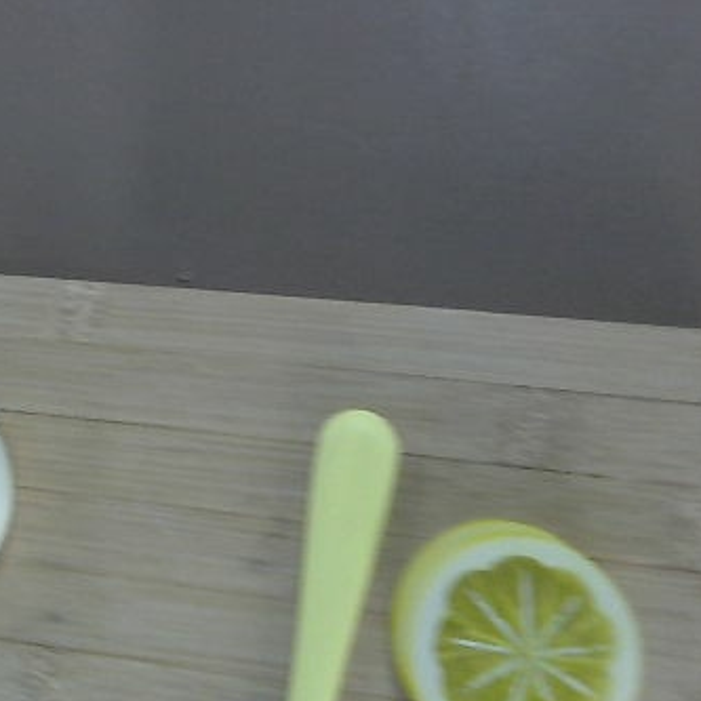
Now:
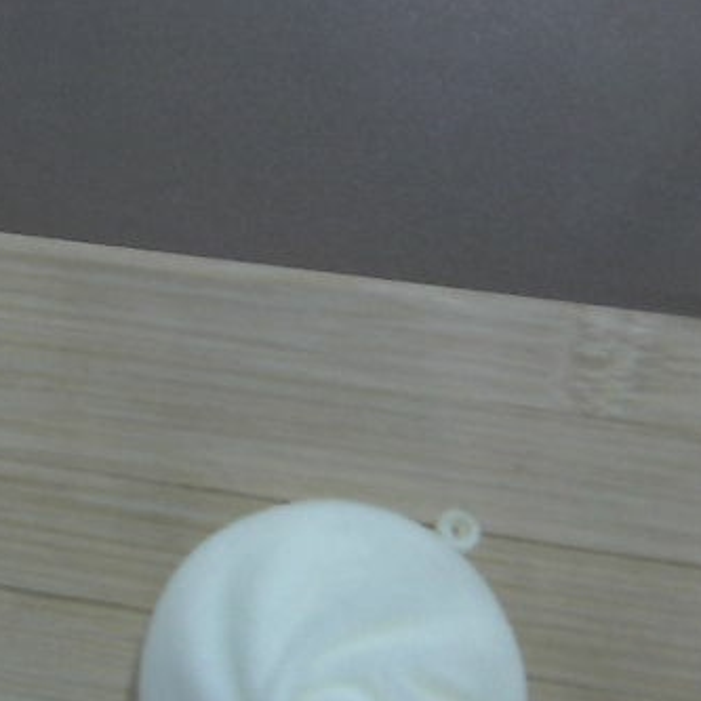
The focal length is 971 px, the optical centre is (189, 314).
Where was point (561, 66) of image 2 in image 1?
[40, 133]
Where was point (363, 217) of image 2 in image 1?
out of view
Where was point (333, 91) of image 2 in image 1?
out of view
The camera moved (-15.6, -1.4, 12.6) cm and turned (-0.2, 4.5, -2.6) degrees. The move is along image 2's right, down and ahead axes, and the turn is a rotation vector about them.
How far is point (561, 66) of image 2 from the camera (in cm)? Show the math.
Match in image 1: (40, 133)
Lens distortion: small
Corrected for the turn = (40, 133) rotated by (0.2, -4.5, 2.6) degrees = (-31, 118)
Shift in x = -31 − 561 = -592 px
Pixels from centre = -31 − 189 = -220 px
Depth = (focal length × move right − pixels from centre × move ahead) / shift = (971 × (-15.6) − (-220) × 12.6) / (-592) = (-15147.6 − (-2772)) / (-592) = -12375.6 / (-592) = 20.9 cm
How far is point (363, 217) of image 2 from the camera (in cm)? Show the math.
Match in image 1: out of view, so can't triangulate
Depth by eye ≈ 21.1 cm
